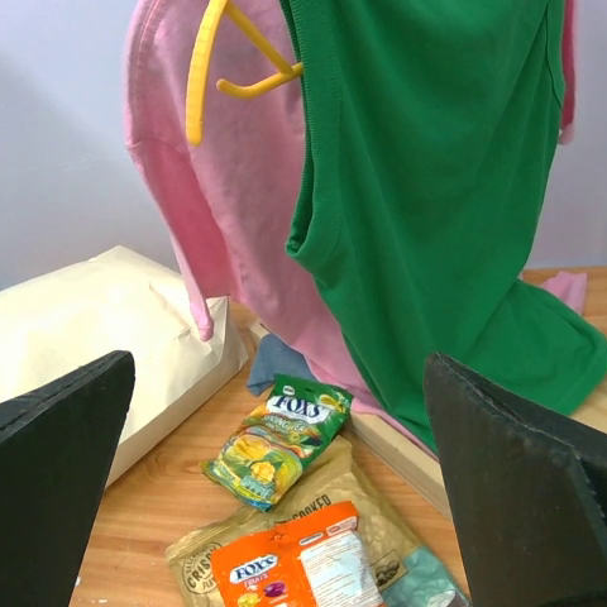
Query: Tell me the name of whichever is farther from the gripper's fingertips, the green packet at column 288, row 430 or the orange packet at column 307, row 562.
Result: The green packet.
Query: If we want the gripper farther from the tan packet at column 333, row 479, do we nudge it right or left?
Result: Left.
